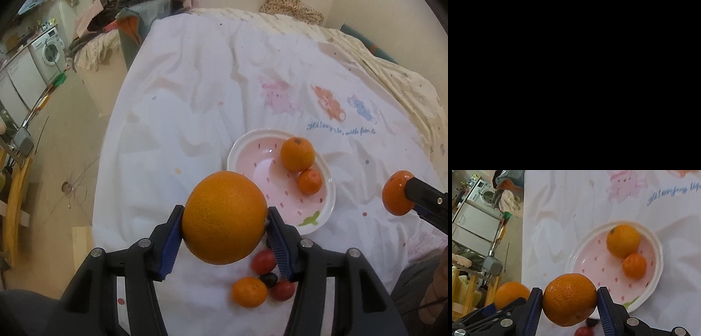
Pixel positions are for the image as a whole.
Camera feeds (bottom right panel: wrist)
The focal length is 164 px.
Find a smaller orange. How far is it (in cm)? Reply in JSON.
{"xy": [569, 303], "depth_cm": 10.7}
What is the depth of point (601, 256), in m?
0.339
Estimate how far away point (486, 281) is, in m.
2.072
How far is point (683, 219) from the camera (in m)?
0.225
